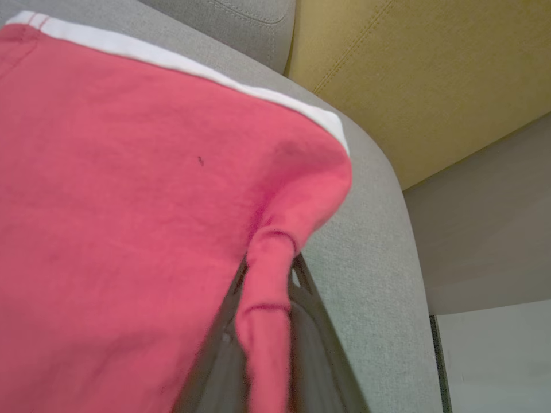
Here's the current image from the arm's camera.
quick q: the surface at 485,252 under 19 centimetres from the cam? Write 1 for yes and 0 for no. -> 0
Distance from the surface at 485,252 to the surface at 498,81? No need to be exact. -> About 23 centimetres.
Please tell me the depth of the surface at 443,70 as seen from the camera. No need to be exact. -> Roughly 34 centimetres.
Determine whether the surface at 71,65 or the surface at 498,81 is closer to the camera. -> The closer one is the surface at 71,65.
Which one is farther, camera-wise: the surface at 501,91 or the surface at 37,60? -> That would be the surface at 501,91.
